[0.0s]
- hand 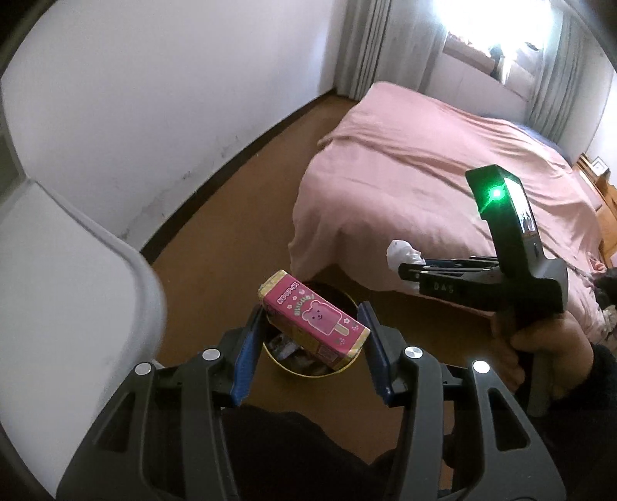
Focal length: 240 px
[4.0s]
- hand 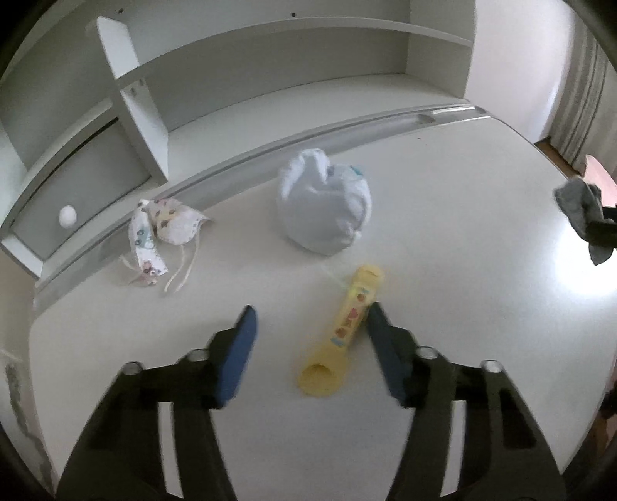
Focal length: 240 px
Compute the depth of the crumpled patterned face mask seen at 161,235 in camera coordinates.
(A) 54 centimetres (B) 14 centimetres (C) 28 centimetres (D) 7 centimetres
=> B
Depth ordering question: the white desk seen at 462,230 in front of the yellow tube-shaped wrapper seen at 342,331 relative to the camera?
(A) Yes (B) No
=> B
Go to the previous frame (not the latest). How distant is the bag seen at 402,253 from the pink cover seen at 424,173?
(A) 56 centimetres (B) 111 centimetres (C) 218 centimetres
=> A
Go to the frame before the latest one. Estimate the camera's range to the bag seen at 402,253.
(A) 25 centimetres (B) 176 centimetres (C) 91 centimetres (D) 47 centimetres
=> A
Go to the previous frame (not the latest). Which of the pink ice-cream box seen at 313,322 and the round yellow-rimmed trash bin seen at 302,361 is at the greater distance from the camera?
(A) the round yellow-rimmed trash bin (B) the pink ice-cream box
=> A
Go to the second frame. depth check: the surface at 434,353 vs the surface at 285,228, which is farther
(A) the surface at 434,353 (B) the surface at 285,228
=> B
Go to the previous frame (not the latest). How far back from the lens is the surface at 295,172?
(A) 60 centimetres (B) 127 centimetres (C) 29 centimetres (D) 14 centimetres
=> B
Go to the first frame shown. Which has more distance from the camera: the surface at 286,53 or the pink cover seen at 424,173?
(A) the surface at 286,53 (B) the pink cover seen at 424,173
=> A
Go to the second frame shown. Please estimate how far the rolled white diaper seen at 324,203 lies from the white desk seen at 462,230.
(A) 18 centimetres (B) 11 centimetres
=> B
